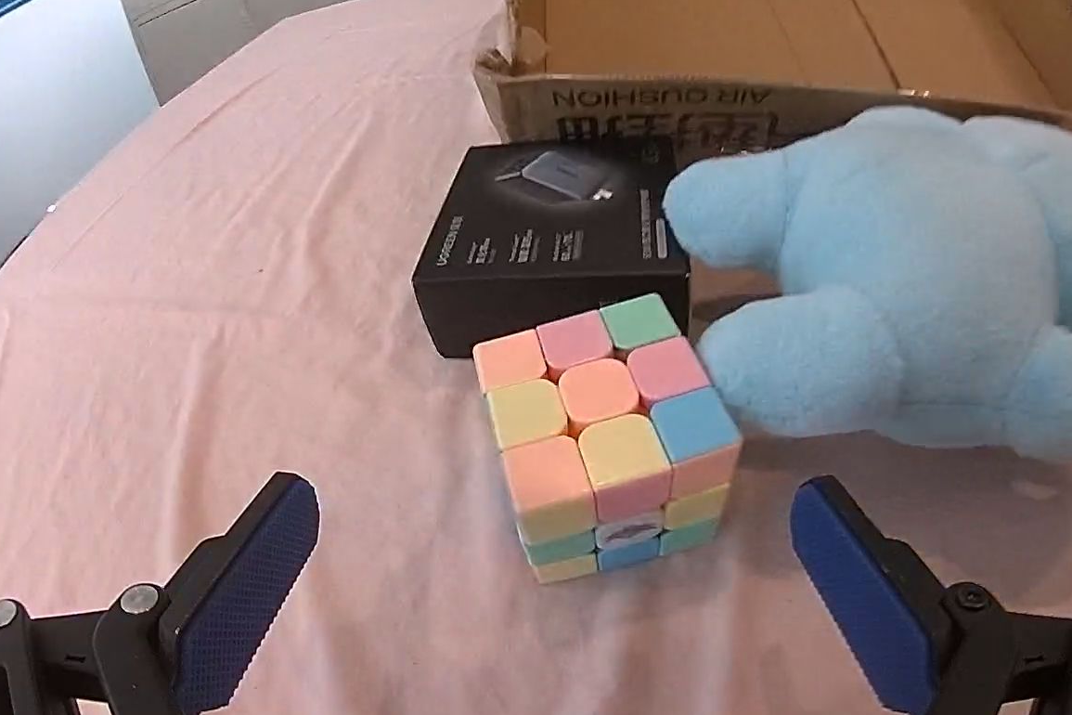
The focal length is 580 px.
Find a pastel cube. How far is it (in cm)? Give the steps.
Position in the image: (608, 435)
Edge pixels: (588, 479), (667, 458)
Size in the image = sqrt((667 - 588)^2 + (479 - 458)^2) = 82 px
Actual size: about 1.7 cm
Depth = focal length * actual size / size in the image = 580 * 1.7 / 82 = 12.0 cm
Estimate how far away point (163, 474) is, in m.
0.196
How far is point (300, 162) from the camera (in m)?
0.387
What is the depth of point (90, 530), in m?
0.175
